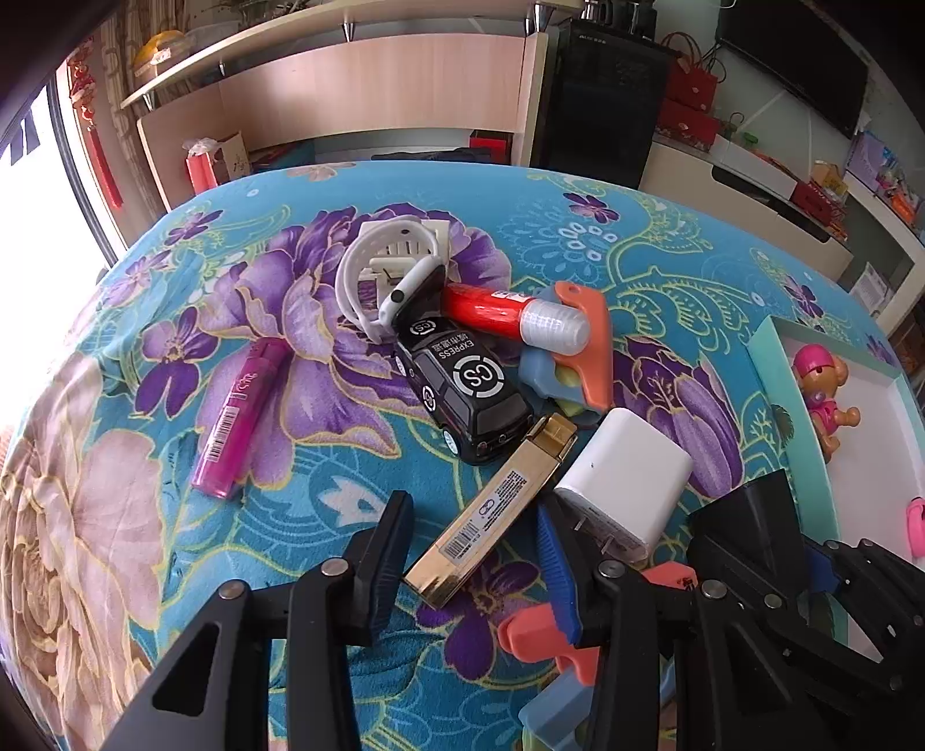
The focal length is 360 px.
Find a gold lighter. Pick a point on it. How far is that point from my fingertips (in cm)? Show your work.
Where the fingertips would meet: pixel (468, 499), depth ≈ 13.1 cm
Gold lighter: pixel (491, 509), depth ≈ 10.7 cm
Forward = object depth - fingertip depth = 10.7 - 13.1 = -2.4 cm
Right of the fingertips ≈ 0.7 cm
Down from the fingertips ≈ -0.3 cm
Straight-line distance = √(forward² + right² + down²) = √((-2.4)² + 0.7² + (-0.3)²) = 2.5 cm
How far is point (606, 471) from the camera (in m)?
0.111
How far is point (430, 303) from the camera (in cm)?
15.2
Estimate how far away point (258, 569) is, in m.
0.103
